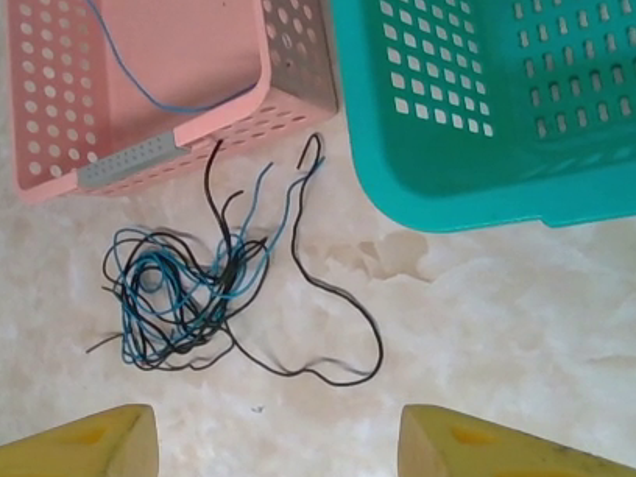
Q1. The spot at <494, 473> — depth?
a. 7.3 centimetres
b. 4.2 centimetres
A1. a.

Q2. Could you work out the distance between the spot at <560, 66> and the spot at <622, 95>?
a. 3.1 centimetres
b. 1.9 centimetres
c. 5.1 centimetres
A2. a.

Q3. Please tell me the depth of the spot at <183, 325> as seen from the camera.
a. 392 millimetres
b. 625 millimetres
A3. a.

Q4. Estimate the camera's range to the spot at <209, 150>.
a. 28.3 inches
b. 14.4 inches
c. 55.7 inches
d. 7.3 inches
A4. b.

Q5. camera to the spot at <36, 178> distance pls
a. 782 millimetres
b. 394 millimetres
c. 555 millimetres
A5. b.

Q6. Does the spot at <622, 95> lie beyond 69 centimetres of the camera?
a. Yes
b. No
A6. b.

